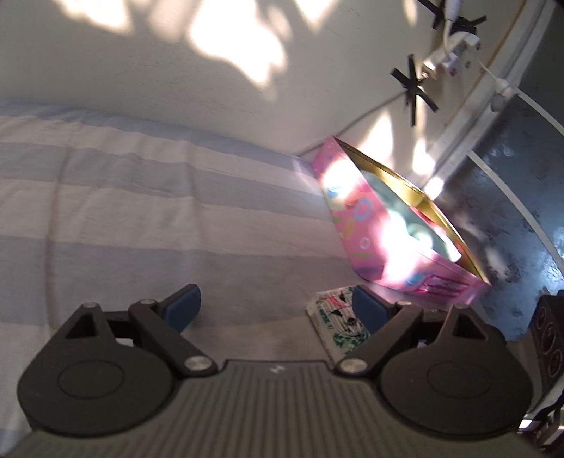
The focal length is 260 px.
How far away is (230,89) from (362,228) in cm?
26.3

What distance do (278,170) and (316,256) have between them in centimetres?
16.8

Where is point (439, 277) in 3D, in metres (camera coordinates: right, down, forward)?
(0.209, 0.065, 0.285)

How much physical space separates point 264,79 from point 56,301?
37.2cm

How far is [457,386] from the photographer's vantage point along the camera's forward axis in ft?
0.141

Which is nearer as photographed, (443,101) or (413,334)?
(413,334)

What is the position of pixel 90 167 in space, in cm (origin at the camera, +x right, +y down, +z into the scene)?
(-16.3, -5.2, 18.6)

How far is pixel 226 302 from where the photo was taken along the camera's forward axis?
167mm

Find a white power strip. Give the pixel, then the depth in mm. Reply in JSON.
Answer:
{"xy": [454, 46], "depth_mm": 347}

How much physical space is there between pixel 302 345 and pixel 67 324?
14.8 cm

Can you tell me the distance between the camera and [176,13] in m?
0.224

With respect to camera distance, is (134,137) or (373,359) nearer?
(373,359)

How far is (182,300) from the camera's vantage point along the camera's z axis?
0.373ft

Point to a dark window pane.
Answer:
[535, 183]

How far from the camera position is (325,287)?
230 mm

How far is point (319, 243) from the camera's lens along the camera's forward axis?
281 mm

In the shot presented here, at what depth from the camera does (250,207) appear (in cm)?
26.5

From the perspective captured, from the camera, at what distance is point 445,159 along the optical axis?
2.134 ft

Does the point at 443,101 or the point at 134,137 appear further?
the point at 443,101
